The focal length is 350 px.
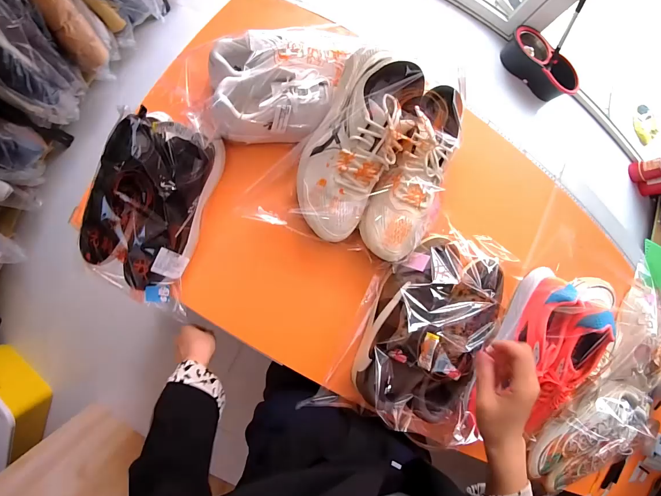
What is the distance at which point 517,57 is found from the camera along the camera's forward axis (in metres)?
1.455

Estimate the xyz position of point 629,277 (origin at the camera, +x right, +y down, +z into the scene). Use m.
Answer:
(0.769, 0.059, 0.660)

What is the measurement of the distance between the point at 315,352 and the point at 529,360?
0.457 meters

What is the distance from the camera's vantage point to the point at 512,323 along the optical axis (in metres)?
0.516

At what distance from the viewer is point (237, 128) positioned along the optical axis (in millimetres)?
500

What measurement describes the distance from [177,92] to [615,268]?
40.43 inches

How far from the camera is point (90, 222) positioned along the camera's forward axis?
1.583 ft

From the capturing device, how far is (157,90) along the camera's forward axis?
56.4 cm

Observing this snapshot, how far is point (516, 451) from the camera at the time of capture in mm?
310

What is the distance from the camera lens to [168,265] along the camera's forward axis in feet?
1.657

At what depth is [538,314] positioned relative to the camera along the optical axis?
1.545ft

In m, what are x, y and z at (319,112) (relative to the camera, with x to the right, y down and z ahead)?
(-0.016, -0.207, 0.510)

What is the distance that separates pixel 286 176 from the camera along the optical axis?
53.5cm

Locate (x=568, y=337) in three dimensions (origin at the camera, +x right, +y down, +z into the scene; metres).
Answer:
(0.382, 0.136, 0.457)
